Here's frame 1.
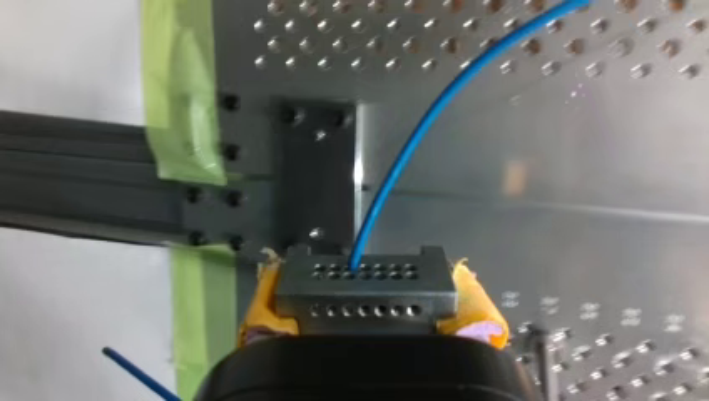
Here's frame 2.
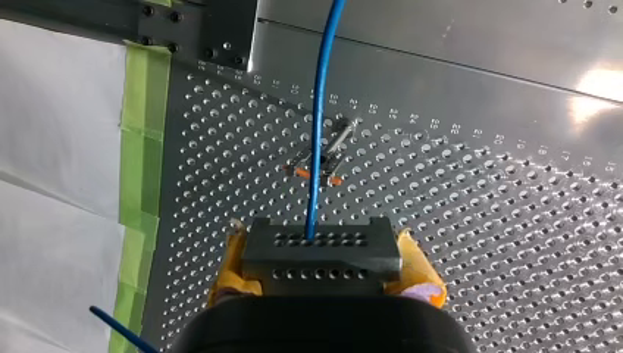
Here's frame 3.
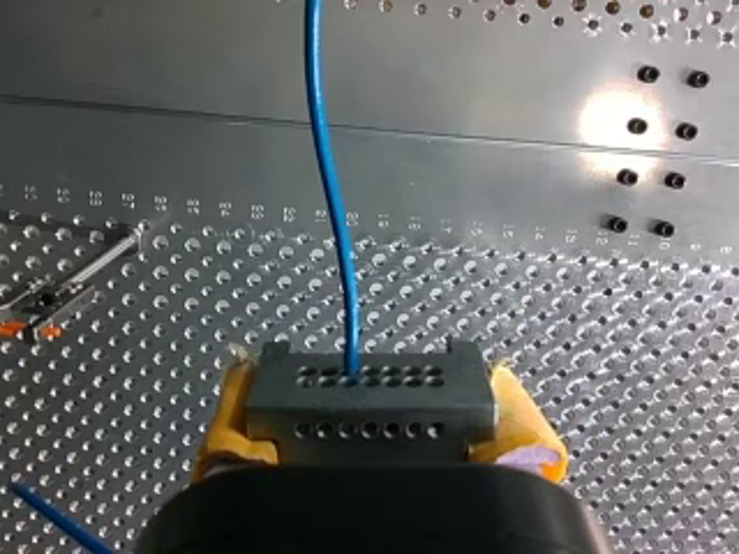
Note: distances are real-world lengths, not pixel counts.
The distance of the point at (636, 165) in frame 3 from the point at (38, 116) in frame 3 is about 36.4 cm.
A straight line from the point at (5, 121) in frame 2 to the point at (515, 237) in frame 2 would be 59.1 cm long.
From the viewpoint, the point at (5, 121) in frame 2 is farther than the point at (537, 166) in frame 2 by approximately 11.7 cm.
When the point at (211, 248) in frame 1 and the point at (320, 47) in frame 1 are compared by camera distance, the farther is the point at (211, 248) in frame 1.
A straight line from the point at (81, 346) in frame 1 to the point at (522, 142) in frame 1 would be 35.9 cm long.
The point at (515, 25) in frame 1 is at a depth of 24.9 cm.
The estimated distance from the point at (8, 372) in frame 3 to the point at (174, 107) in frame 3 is 21.4 cm.
